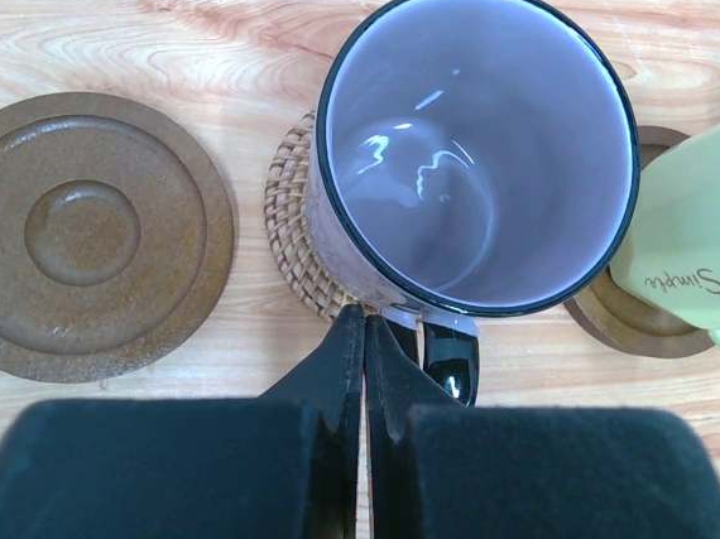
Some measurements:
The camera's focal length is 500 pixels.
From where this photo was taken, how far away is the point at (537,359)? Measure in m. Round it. 0.22m.
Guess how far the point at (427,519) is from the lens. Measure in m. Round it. 0.03m.
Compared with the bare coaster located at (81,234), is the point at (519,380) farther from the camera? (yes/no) Yes.
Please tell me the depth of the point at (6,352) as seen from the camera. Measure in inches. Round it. 7in.
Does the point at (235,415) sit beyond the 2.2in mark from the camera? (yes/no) No.
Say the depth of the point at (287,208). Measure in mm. 203mm.
